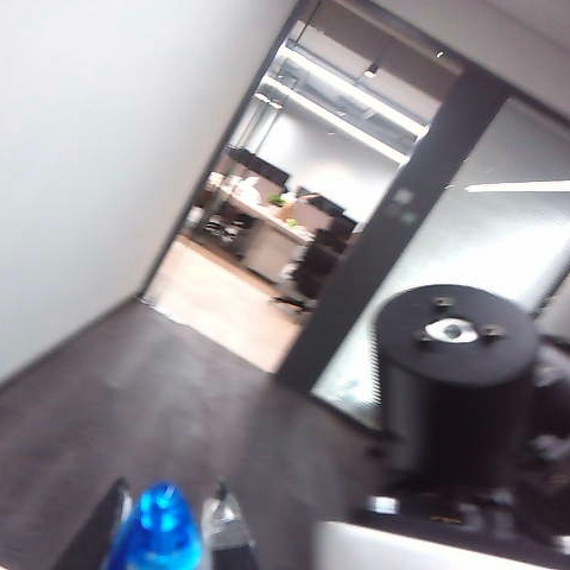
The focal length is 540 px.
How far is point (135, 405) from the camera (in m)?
2.387
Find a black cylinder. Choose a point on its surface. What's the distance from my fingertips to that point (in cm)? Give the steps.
Where the fingertips would meet: pixel (168, 502), depth ≈ 9.5 cm
Black cylinder: pixel (457, 344), depth ≈ 21.6 cm
Forward = object depth - fingertip depth = 21.6 - 9.5 = 12.1 cm
Right of the fingertips ≈ 10.4 cm
Down from the fingertips ≈ -1.5 cm
Straight-line distance = sqrt(forward^2 + right^2 + down^2) = sqrt(12.1^2 + 10.4^2 + (-1.5)^2) = 16.0 cm
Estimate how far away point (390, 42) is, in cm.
351.7
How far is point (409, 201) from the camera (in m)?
3.289
